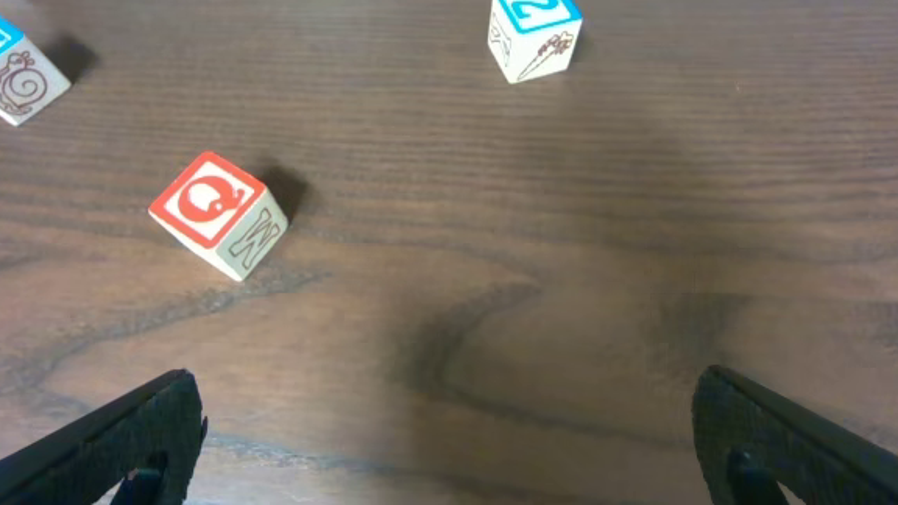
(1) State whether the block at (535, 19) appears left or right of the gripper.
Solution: Right.
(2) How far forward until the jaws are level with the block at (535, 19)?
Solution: Around 6.0 inches.
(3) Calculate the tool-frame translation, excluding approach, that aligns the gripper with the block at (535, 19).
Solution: Right 1.5 inches; up 2.4 inches.
